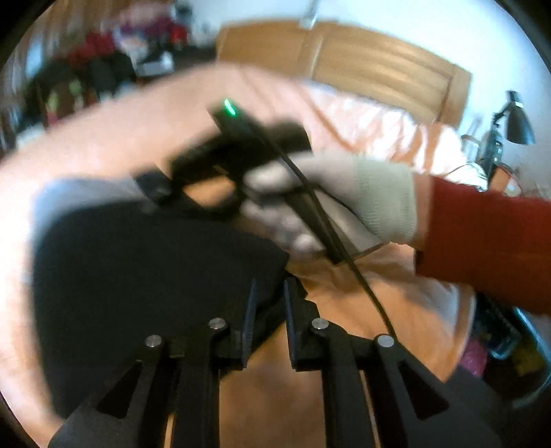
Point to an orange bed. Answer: (275, 396)
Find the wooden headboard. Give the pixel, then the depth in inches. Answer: (362, 58), 27.6 inches
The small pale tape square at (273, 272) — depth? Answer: I can't spot any small pale tape square.
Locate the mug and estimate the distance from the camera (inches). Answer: This image doesn't seem to have a mug in it.
